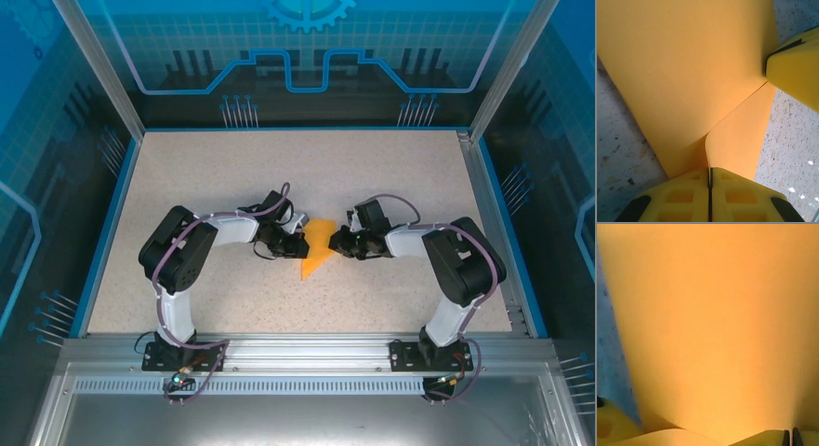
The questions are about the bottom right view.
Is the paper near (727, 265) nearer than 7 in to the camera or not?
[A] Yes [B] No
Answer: A
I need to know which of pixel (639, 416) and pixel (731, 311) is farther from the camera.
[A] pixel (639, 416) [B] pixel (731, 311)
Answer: A
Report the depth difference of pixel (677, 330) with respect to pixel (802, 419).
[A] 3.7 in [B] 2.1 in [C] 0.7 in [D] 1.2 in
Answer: D
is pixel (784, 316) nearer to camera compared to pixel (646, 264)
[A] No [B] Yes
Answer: B
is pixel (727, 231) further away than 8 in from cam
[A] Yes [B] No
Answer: B
